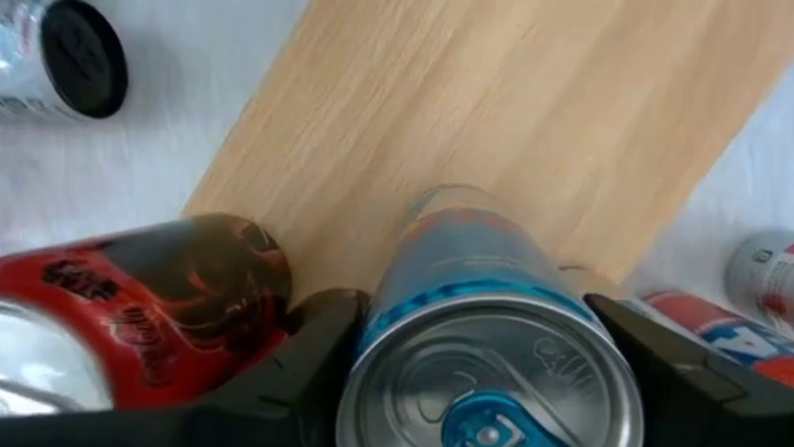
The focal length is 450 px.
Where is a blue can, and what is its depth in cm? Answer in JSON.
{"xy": [492, 404], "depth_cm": 7.7}
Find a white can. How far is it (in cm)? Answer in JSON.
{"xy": [57, 61], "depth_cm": 19.6}
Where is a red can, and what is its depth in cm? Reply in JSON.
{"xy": [133, 314], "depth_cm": 11.1}
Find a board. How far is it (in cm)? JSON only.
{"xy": [568, 103], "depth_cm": 20.5}
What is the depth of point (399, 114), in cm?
20.3
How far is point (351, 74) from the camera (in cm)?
19.9
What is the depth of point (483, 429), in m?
0.077
